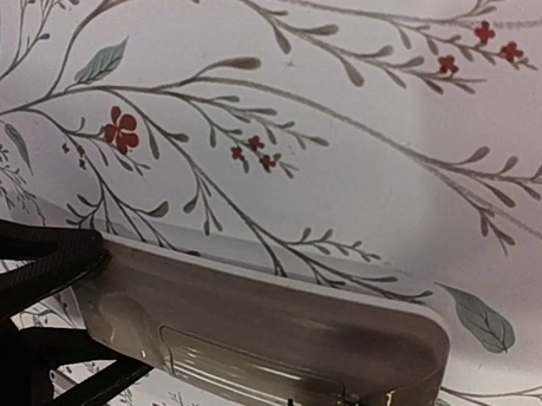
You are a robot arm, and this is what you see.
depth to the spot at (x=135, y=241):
0.129 m.
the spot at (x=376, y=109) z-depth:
0.081 m.
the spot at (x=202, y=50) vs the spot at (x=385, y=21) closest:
The spot at (x=385, y=21).
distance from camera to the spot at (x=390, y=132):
0.082 m.
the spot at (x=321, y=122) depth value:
0.088 m.
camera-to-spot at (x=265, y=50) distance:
0.087 m.
